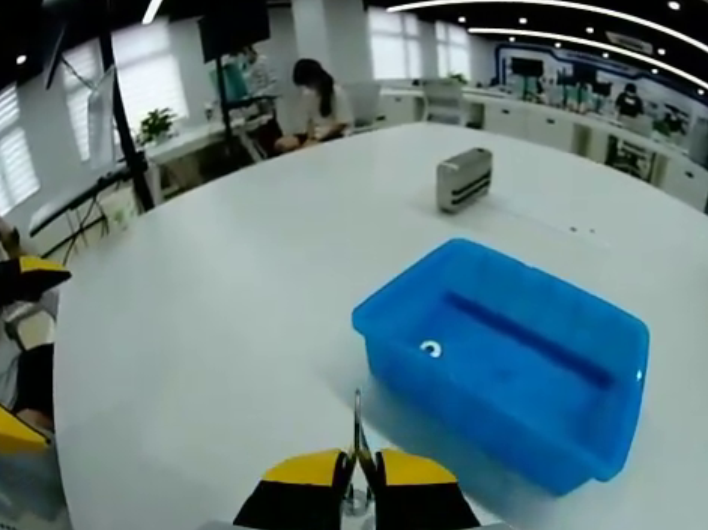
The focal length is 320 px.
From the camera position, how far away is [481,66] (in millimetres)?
5483

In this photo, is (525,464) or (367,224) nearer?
(525,464)

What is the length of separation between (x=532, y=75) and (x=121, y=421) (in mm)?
5642

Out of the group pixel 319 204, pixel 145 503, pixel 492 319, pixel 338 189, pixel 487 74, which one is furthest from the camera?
pixel 487 74

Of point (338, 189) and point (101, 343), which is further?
point (338, 189)

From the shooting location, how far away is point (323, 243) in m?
0.355

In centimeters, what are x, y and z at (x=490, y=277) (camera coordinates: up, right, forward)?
(-0.7, 10.2, 22.4)

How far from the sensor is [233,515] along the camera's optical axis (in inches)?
4.89

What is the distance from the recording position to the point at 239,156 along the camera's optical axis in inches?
83.04

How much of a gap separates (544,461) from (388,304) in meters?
0.129

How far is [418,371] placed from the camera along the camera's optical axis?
15.3 cm

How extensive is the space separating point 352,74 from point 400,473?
4.540 m

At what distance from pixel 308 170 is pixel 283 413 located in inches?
20.37

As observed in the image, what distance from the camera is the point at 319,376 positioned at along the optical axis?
206 millimetres

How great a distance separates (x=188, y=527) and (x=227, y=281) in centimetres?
24.0

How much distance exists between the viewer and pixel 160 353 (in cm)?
23.3

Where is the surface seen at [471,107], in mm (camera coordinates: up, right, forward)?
(1440, 1032, 2473)

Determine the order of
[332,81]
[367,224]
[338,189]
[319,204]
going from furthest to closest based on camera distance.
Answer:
1. [332,81]
2. [338,189]
3. [319,204]
4. [367,224]

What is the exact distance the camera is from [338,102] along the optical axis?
194.1cm

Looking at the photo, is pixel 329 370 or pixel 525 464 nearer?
pixel 525 464

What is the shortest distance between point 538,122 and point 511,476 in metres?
2.560

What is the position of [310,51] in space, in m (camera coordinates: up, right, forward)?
(2.690, -0.539, 3.312)

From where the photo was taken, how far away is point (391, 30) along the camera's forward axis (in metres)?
4.459
